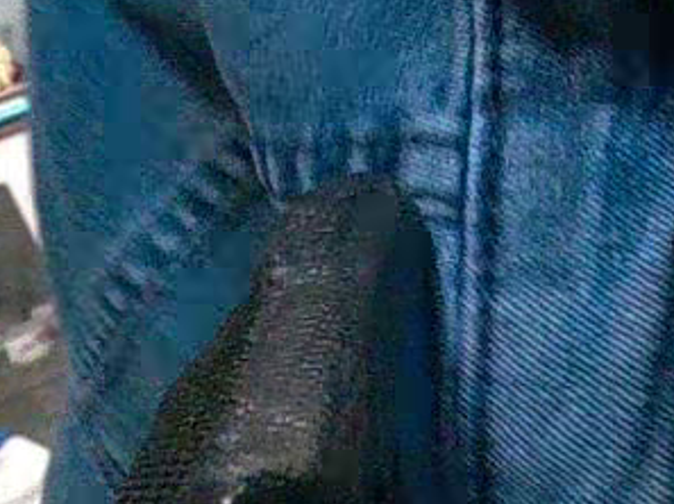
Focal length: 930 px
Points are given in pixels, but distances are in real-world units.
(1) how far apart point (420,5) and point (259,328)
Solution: Point (259,328) lies at a distance from point (420,5) of about 4.4 cm.
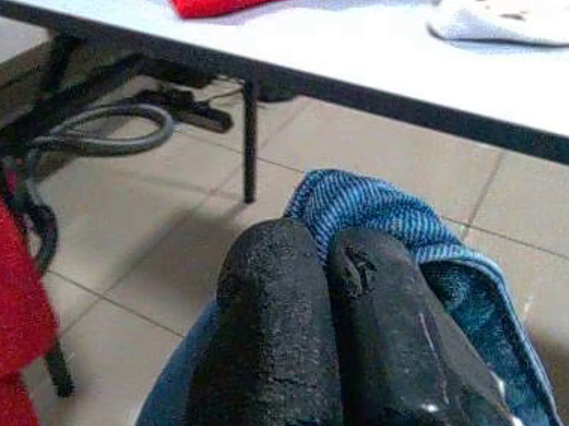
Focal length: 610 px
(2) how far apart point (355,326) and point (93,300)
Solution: Point (93,300) lies at a distance from point (355,326) of about 109.8 cm.
